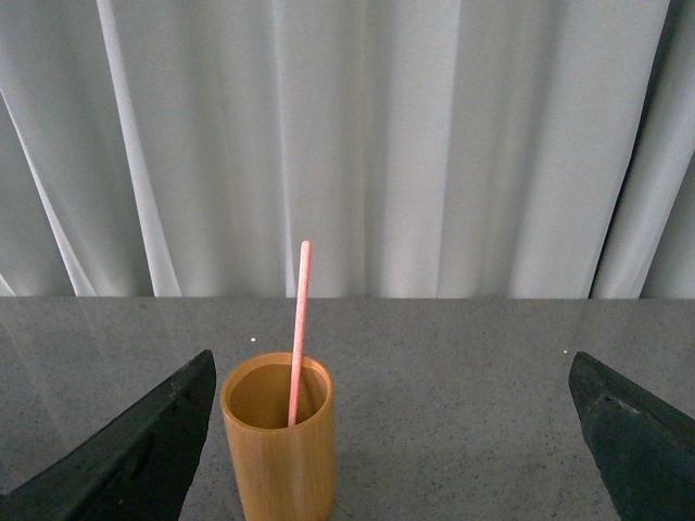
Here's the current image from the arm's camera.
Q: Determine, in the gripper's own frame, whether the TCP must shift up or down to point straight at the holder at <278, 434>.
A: down
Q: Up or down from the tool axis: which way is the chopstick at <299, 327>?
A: down
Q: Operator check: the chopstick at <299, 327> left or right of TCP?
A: left
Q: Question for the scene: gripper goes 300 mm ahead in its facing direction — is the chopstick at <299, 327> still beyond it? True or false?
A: false
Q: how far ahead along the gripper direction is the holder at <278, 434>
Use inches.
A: 4.3 in
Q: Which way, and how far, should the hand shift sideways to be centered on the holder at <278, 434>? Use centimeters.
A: left 5.3 cm
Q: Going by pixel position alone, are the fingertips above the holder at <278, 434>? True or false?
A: true
